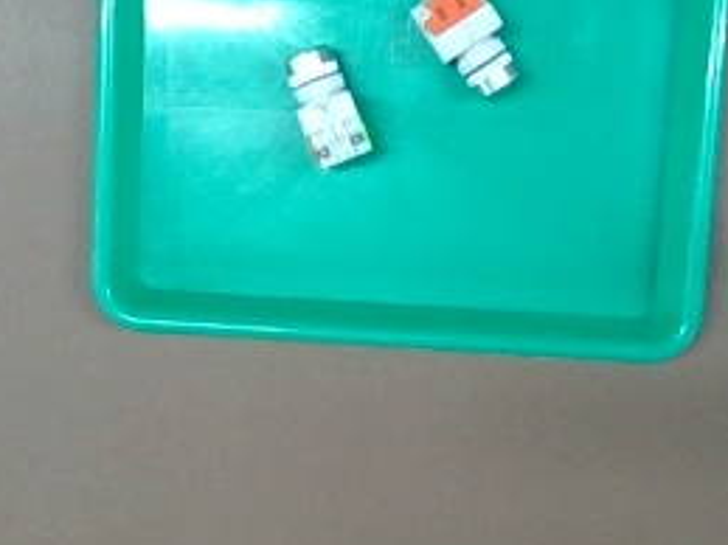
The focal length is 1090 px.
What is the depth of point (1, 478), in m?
0.651
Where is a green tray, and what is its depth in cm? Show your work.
Location: (532, 220)
Endpoints: (100, 100), (717, 127)
Size in pixels = √((717 - 100)² + (127 - 100)²) = 618 px
True size ≈ 33.6 cm
Distance from the camera = focal length × true size / size in pixels = 1090 × 33.6 / 618 = 59.3 cm
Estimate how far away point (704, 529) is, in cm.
63.5
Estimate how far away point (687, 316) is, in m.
0.595
